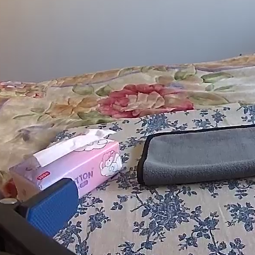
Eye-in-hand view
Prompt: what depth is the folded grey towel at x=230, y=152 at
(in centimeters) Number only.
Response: 51.8

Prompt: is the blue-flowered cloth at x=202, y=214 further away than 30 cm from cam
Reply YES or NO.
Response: YES.

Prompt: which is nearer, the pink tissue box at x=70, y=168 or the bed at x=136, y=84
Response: pink tissue box

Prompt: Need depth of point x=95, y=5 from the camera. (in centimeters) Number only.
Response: 178.4

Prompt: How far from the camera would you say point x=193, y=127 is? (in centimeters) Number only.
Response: 66.2

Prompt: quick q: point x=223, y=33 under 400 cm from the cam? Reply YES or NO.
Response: YES.

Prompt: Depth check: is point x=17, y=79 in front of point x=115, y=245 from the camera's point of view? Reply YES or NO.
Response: NO.

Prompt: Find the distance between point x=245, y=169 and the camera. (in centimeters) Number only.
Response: 45.2

